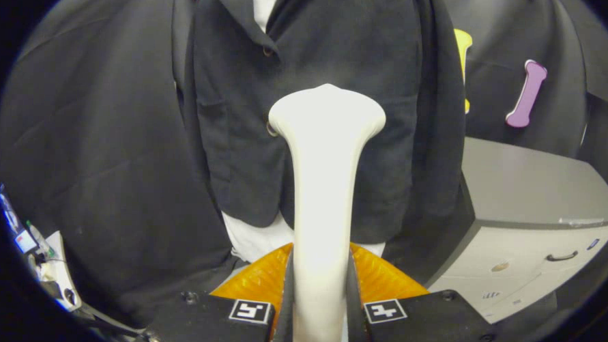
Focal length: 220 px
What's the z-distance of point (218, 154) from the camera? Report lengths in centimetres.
Around 35.8 cm

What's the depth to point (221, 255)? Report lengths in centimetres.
Around 131.9 cm

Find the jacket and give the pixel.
(331, 79)

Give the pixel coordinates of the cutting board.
I don't see a cutting board.

